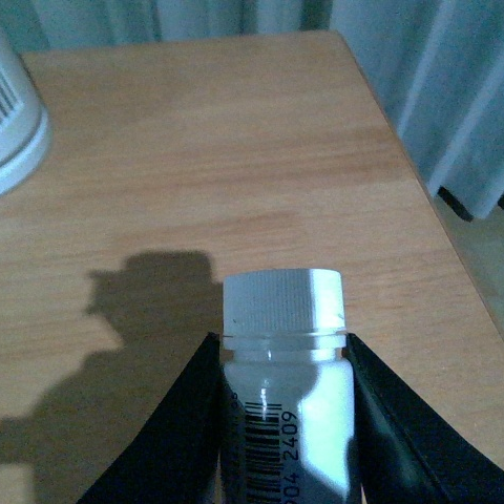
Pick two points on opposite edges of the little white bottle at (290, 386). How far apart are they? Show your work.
True size ≈ 2.5 cm
Opposite edges: (225, 391), (351, 383)
Size in the image = √((351 − 225)² + (391 − 383)²) = 126 px
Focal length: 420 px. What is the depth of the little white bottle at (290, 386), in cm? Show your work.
Depth = focal length × true size / size in the image = 420 × 2.5 / 126 = 8.3 cm
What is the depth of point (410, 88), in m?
0.622
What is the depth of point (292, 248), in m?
0.244
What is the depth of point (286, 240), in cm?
24.7
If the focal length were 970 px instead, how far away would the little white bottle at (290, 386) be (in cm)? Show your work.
Depth = focal length × true size / size in the image = 970 × 2.5 / 126 = 19.2 cm
